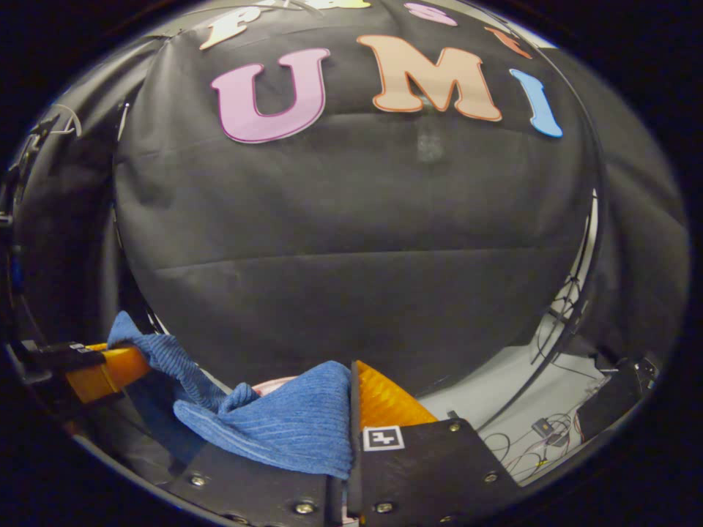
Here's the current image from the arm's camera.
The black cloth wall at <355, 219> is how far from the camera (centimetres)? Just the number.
48.7
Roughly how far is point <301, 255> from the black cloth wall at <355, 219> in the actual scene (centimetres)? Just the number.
14.7
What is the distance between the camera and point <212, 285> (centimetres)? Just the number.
51.6
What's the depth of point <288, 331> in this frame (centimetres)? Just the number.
58.2
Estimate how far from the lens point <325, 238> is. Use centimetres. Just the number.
50.0
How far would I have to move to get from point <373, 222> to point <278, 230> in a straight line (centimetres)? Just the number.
20.5
